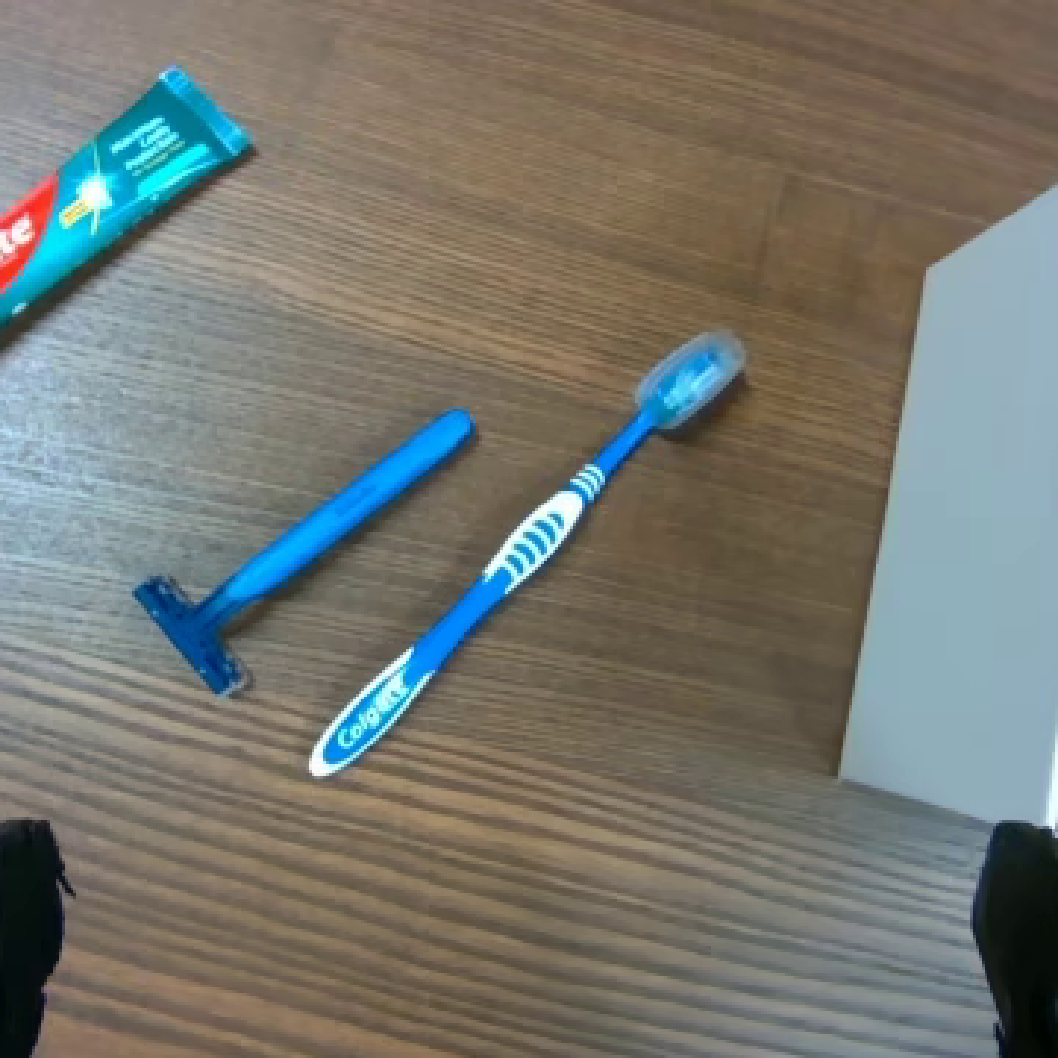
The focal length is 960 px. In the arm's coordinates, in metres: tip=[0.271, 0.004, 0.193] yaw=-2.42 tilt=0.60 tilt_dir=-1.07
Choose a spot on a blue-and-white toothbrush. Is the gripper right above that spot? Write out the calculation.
Blue-and-white toothbrush: at (703, 365)
Where the gripper would land: (419, 725)
Gap right in the image ≈ 0.086 m
Gap up in the image ≈ 0.114 m
Image right, in the arm's axes = (cos(yaw), sin(yaw)) = (cos(-2.42), sin(-2.42)) = (-0.751, -0.661)
Image up, in the arm's axes = (-sin(yaw), cos(yaw)) = (0.661, -0.751)
Move = gap right · image right + gap up · image up = 0.086 · (-0.751, -0.661) + 0.114 · (0.661, -0.751) = (0.011, -0.142) m
Goal = tip + move = (0.271, 0.004) + (0.011, -0.142) = (0.282, -0.138) m
Length of the move = √(0.011² + (-0.142)²) = 0.142 m
Lined up (within 0.02 m)? 0.142 ≥ 0.02, so no
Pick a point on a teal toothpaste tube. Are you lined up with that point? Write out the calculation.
Teal toothpaste tube: at (174, 142)
Where the gripper would land: (419, 725)
Gap right in the image ≈ -0.082 m
Gap up in the image ≈ 0.178 m
Image right, in the arm's axes = (cos(yaw), sin(yaw)) = (cos(-2.42), sin(-2.42)) = (-0.751, -0.661)
Image up, in the arm's axes = (-sin(yaw), cos(yaw)) = (0.661, -0.751)
Move = gap right · image right + gap up · image up = -0.082 · (-0.751, -0.661) + 0.178 · (0.661, -0.751) = (0.179, -0.079) m
Goal = tip + move = (0.271, 0.004) + (0.179, -0.079) = (0.450, -0.075) m
Length of the move = √(0.179² + (-0.079)²) = 0.196 m
Lined up (within 0.02 m)? 0.196 ≥ 0.02, so no
